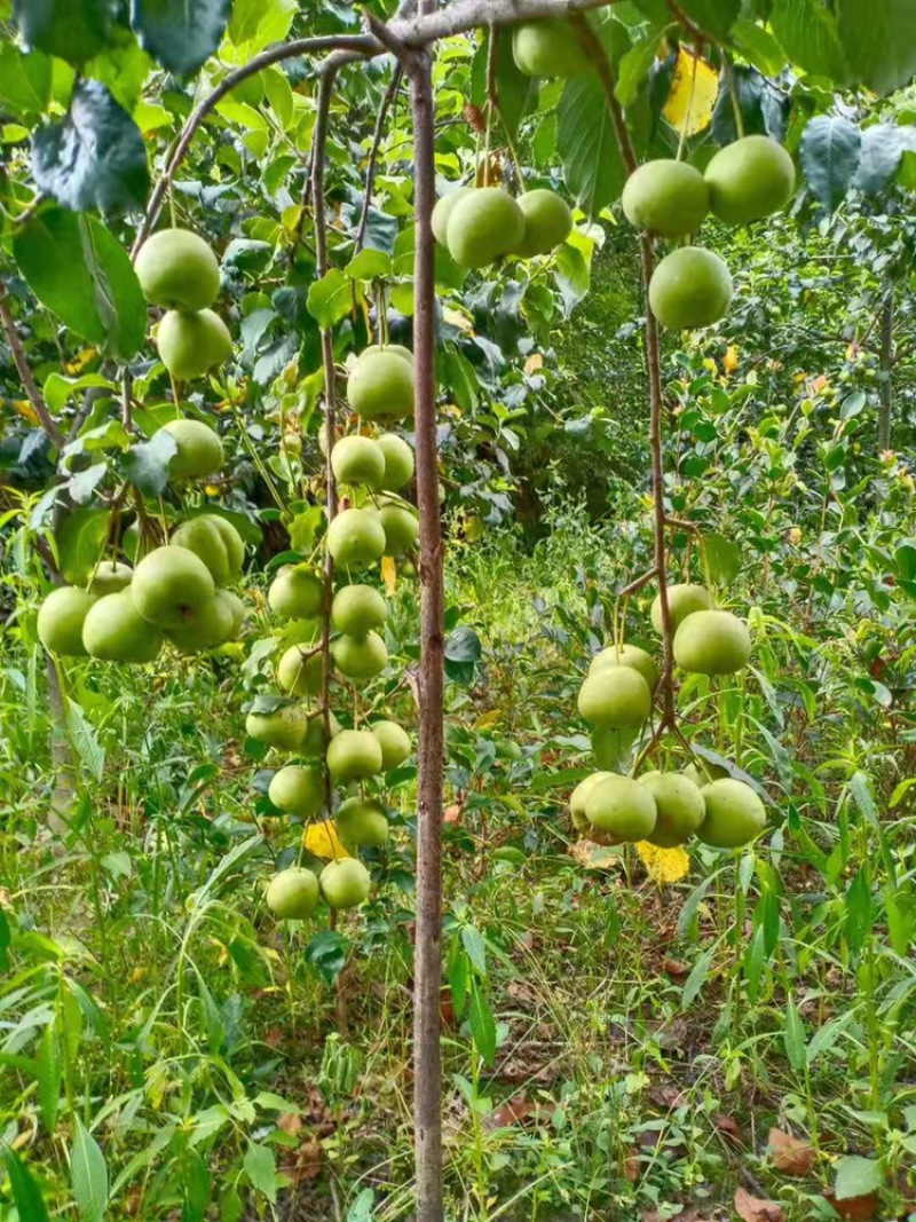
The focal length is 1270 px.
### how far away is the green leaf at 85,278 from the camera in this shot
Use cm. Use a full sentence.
The z-distance from the camera to the green leaf at 85,278 is 81.7 cm.

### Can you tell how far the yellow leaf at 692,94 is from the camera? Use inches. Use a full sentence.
Seen from the camera, the yellow leaf at 692,94 lies at a depth of 33.9 in.

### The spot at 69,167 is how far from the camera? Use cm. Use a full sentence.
From where the picture was taken, the spot at 69,167 is about 72.7 cm away.

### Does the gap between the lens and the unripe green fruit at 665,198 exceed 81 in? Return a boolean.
False

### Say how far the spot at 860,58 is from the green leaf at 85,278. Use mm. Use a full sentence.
The distance separating the spot at 860,58 and the green leaf at 85,278 is roughly 491 mm.

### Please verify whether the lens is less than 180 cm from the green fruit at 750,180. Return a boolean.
True

